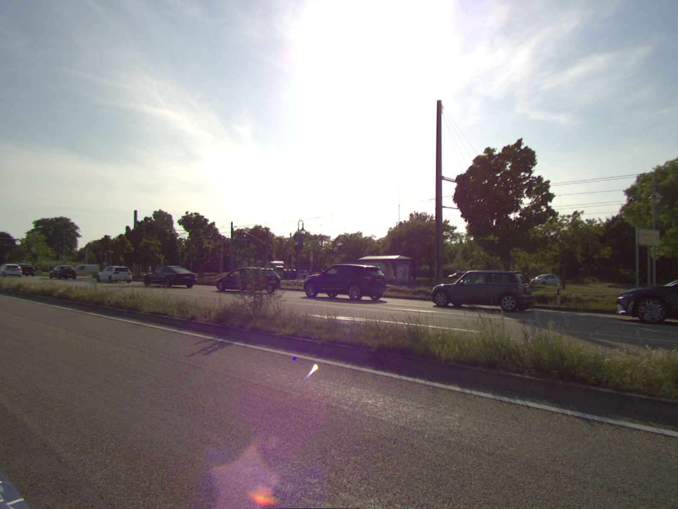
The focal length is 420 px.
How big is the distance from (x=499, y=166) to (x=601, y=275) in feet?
181

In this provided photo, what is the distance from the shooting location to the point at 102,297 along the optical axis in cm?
1256

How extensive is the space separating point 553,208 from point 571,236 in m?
23.9

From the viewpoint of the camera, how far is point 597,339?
26.8 feet

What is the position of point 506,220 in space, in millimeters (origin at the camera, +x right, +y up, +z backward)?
(6949, 1379, -18022)

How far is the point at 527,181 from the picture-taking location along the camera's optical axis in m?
18.2

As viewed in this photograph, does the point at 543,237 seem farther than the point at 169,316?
Yes

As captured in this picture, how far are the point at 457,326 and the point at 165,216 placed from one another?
50664mm

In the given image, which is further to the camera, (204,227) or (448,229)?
(448,229)

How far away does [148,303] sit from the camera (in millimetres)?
11399

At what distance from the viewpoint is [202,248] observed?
4007 centimetres

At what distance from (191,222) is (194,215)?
131 centimetres

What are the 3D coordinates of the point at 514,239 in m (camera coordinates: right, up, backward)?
(7.41, 0.64, -18.34)

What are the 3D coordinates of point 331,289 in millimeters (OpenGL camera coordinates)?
(-392, -1595, -19812)

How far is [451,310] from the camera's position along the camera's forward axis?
14221 millimetres

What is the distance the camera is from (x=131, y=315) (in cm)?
1081

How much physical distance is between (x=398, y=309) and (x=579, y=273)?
217 feet

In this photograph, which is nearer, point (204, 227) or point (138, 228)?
point (204, 227)

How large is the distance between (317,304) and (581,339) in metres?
9.07

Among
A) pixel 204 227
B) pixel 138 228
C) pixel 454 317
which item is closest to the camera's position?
pixel 454 317

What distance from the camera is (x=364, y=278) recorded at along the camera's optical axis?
18.8 m

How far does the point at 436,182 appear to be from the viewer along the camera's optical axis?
26.3m

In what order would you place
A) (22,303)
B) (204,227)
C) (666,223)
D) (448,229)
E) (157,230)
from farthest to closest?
(157,230)
(448,229)
(204,227)
(666,223)
(22,303)
